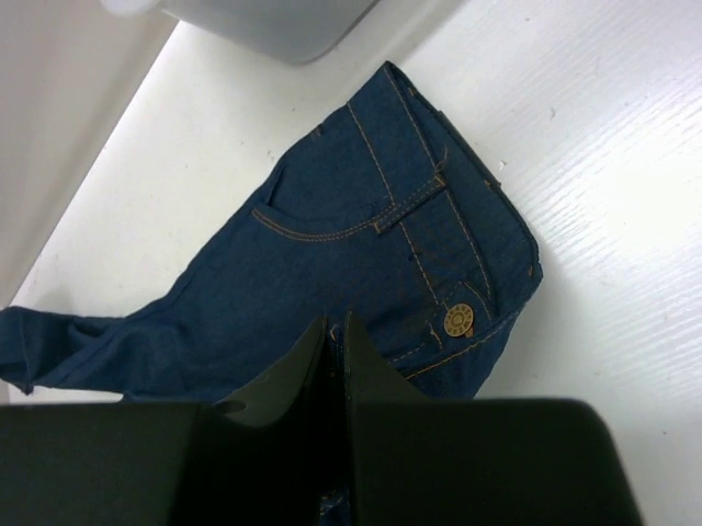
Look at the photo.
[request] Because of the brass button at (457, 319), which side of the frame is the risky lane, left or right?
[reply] right
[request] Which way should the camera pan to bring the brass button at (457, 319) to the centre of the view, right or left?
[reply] right
